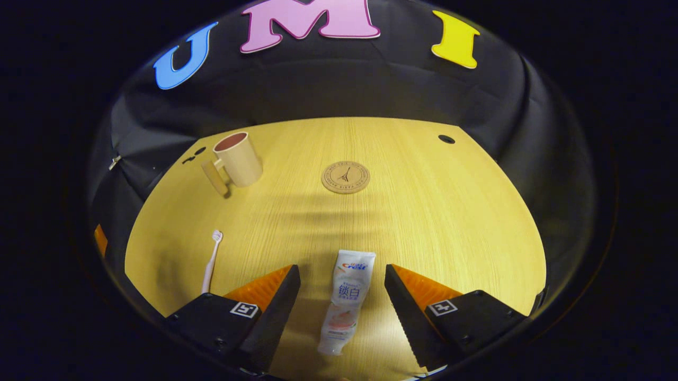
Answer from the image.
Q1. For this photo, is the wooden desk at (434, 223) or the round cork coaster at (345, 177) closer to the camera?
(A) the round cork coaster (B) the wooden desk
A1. B

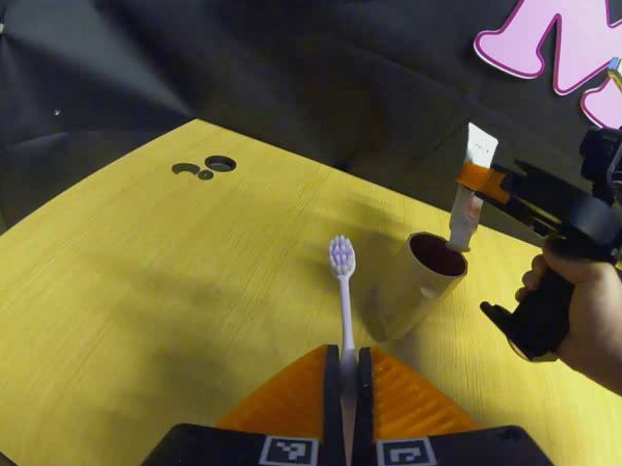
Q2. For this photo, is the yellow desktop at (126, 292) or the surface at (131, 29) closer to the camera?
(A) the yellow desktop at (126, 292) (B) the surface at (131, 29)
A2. A

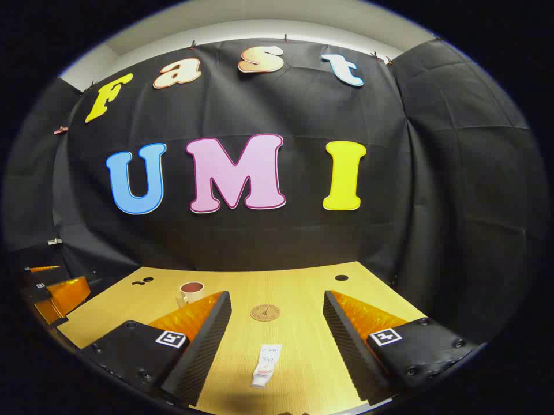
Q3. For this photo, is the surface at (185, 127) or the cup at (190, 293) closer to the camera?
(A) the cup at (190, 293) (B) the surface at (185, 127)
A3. A

